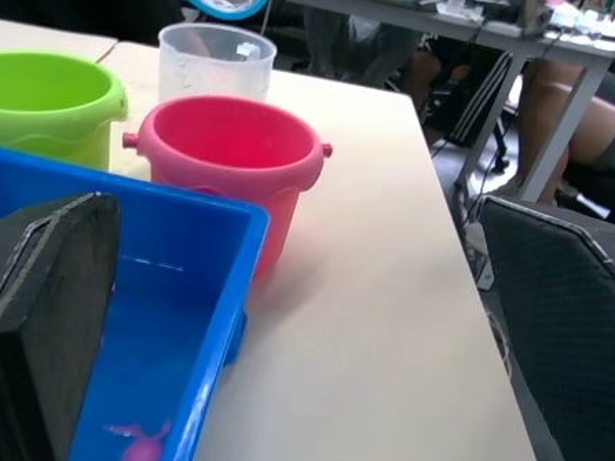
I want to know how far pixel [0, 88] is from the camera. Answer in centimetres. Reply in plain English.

Along the camera's viewing axis, pixel [0, 88] is 34.9 centimetres out.

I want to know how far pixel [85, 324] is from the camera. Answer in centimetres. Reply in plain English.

Along the camera's viewing axis, pixel [85, 324] is 7.6 centimetres out.

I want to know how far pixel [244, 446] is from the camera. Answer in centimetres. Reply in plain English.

Along the camera's viewing axis, pixel [244, 446] is 24.0 centimetres out.

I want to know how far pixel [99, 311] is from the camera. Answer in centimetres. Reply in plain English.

Along the camera's viewing axis, pixel [99, 311] is 8.3 centimetres out.

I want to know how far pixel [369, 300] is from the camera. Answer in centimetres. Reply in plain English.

Along the camera's viewing axis, pixel [369, 300] is 35.1 centimetres out.

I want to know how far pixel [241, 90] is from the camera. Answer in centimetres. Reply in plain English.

Along the camera's viewing axis, pixel [241, 90] is 39.2 centimetres out.

